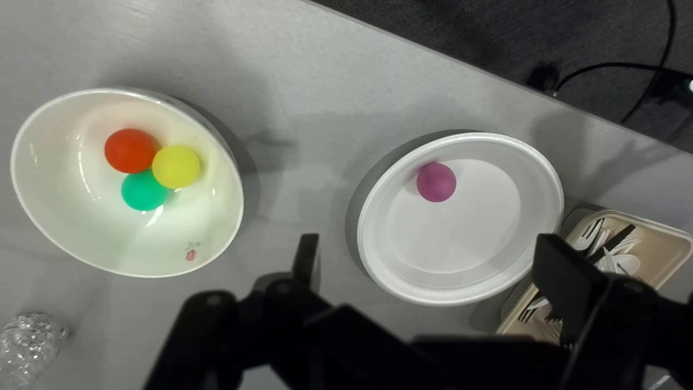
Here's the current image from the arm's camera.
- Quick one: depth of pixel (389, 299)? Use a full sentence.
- The distance from the camera to pixel (389, 299) is 0.520m.
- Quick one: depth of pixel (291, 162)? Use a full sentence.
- The distance from the camera to pixel (291, 162) is 0.407m.
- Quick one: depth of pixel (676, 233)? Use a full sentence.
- The distance from the camera to pixel (676, 233) is 0.460m.
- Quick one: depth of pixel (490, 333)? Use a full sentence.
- The distance from the camera to pixel (490, 333) is 0.574m.
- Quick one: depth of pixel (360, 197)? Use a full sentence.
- The distance from the camera to pixel (360, 197) is 0.420m.
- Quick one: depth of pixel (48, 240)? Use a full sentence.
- The distance from the camera to pixel (48, 240) is 0.430m.
